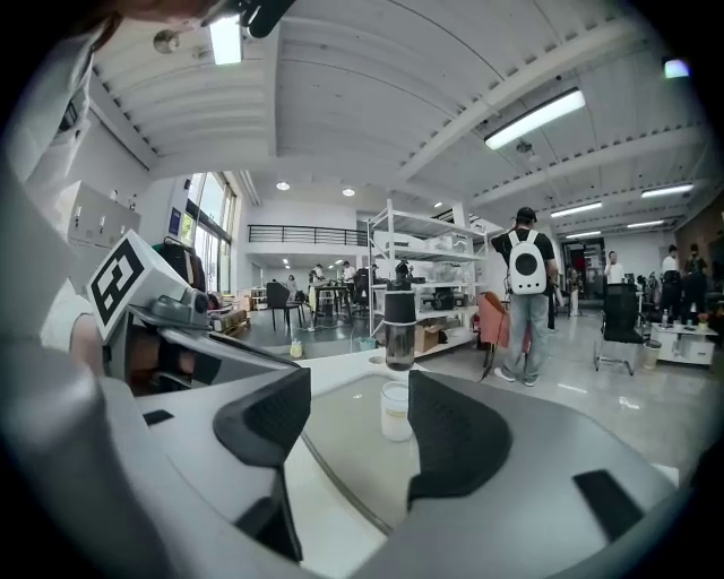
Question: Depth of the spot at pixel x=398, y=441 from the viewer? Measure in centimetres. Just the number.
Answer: 20.8

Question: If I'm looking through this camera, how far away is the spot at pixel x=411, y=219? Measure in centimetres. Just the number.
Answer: 211.0

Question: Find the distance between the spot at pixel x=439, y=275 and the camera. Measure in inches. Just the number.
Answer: 91.1

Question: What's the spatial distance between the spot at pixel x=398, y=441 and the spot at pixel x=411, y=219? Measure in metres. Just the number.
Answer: 2.286

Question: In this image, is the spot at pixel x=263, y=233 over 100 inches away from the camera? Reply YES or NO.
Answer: YES

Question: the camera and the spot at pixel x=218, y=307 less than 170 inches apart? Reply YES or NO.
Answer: YES

